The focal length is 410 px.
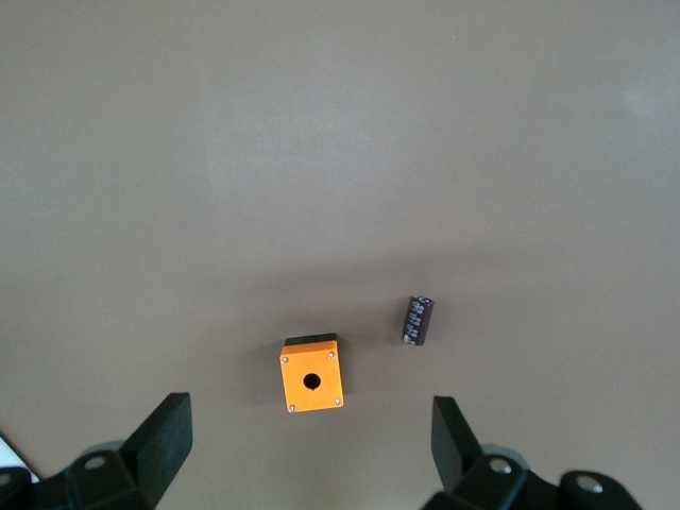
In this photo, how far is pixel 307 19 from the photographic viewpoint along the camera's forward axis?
0.509 meters

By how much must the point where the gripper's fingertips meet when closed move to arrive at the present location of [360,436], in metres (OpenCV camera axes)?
(0.037, 0.203, 0.435)

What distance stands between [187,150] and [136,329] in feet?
0.838

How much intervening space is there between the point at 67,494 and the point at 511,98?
580 mm

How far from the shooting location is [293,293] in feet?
1.846

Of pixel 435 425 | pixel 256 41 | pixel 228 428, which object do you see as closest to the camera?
pixel 435 425

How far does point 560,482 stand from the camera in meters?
0.100

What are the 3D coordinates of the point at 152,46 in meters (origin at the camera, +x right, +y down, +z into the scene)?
(-0.238, -0.263, 0.509)

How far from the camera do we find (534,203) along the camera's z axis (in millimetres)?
552

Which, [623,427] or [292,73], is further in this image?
[623,427]

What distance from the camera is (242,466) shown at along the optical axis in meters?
0.601

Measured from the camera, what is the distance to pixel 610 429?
607 mm

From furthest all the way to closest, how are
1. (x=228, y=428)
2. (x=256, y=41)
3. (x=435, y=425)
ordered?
(x=228, y=428) > (x=256, y=41) > (x=435, y=425)

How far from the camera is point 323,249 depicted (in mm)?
554

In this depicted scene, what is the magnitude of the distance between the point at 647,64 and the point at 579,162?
0.480 feet

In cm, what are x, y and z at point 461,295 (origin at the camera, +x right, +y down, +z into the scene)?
(16.5, 5.4, 56.9)

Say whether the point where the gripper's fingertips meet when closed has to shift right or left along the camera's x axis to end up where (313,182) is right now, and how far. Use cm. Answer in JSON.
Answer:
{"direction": "left", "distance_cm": 2.7}

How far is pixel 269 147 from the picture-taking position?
1.745 feet

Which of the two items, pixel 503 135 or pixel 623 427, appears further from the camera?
pixel 623 427

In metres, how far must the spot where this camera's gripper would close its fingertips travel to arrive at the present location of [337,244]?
0.397

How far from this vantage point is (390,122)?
0.531 m

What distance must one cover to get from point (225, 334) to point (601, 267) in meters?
0.531

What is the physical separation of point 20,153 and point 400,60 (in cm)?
50.1

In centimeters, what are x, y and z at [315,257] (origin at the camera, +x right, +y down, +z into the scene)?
(-3.7, 0.1, 55.6)

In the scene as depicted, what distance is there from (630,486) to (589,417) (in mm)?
136

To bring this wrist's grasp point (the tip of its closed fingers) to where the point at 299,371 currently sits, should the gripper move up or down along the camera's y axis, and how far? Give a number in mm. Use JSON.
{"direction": "down", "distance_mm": 84}
